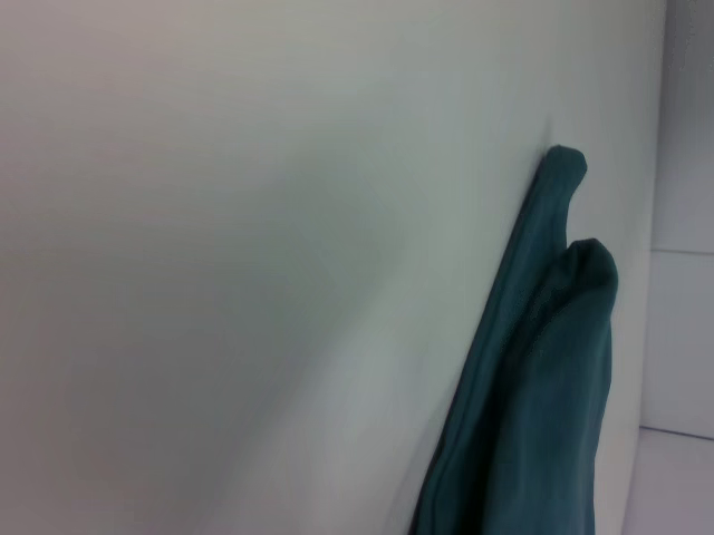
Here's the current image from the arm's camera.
Operator: So how far away from us is the spot at pixel <489, 79> in this picture? Give it in cm. Return JSON.
Robot: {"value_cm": 22.7}
Operator: I need to know: is the spot at pixel <425, 270> over 12cm from the camera? Return JSON.
Robot: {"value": true}
Operator: How far is the spot at pixel <417, 217> from me, looking through this camera? Give it in cm. Return JSON.
Robot: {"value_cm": 18.1}
Operator: Could you check which is nearer to the camera, the spot at pixel <481, 41> or the spot at pixel <365, 373>? Return JSON.
Robot: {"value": "spot at pixel <365, 373>"}
Operator: What's the distance to the spot at pixel <407, 340> from the camera position? Give it in cm. Return JSON.
Robot: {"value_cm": 18.4}
Operator: What is the depth value of the spot at pixel <348, 259>? Give it in cm. Return JSON.
Robot: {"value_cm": 14.9}
